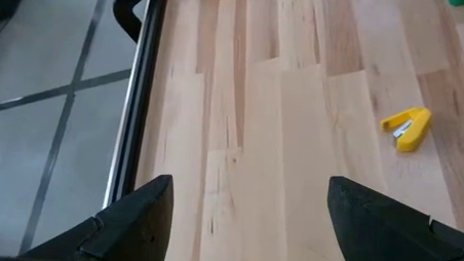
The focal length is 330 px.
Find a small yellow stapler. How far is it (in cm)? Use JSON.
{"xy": [412, 120], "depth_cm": 29.1}
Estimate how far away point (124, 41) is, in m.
2.09
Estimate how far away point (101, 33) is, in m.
2.24
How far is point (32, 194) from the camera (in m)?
1.79
